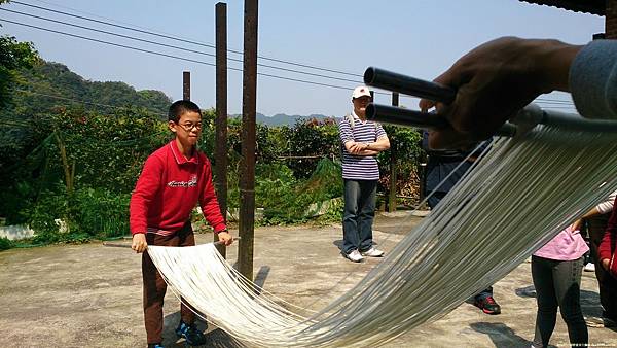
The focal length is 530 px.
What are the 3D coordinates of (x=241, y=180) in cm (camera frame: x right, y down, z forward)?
(-45, 4, 354)

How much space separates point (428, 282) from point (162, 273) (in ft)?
5.98

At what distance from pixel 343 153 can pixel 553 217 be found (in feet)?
13.3

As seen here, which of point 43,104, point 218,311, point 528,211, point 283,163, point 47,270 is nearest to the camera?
point 528,211

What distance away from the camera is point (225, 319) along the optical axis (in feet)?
7.99

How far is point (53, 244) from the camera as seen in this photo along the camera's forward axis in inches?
249

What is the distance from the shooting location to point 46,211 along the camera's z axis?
21.7ft

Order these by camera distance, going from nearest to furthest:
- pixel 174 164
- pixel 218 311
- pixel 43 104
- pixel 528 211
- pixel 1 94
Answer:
pixel 528 211, pixel 218 311, pixel 174 164, pixel 1 94, pixel 43 104

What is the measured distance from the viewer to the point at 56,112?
348 inches

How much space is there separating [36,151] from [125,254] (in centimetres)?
252

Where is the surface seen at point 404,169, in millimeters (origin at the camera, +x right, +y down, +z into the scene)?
(1749, -84, 9648)

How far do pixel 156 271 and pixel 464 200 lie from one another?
2258 mm

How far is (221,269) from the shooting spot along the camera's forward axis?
2865 mm

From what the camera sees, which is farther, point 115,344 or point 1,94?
point 1,94

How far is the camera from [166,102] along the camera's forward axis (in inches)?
1916

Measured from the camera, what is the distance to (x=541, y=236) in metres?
1.18

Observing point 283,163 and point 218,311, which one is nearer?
point 218,311

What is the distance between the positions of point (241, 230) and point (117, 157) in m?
4.25

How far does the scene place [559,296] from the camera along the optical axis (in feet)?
8.75

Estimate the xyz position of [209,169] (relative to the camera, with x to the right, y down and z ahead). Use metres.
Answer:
(-0.61, -0.03, 3.26)

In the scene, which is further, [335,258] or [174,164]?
[335,258]

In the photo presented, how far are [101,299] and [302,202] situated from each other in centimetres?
426

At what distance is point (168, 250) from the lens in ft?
9.18
